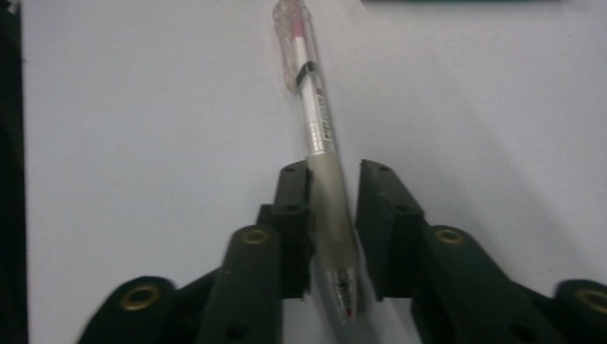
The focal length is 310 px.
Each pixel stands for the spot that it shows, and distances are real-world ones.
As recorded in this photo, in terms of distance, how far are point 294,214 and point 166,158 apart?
0.077 meters

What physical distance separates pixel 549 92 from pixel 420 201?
75 mm

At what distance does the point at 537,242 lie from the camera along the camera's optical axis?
0.104 m

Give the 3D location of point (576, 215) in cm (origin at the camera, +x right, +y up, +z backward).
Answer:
(9.5, -1.5, -10.7)

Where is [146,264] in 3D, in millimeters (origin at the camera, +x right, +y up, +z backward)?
(-55, -33, -109)

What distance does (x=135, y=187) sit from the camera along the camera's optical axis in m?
0.121

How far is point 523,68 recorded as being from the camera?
13.3cm

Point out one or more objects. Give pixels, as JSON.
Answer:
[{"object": "slim clear-plastic pen", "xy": [315, 122]}]

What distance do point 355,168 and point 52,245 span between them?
0.381ft

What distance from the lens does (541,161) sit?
116 mm

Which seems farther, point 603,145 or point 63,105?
point 63,105

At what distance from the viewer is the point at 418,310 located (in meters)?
0.070

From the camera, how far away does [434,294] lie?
0.210 feet

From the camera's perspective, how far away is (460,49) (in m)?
0.139

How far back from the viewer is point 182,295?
61 millimetres

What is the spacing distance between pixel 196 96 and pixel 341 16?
3.12 inches

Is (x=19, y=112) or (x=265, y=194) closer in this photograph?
(x=265, y=194)

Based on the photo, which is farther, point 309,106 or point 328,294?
point 309,106
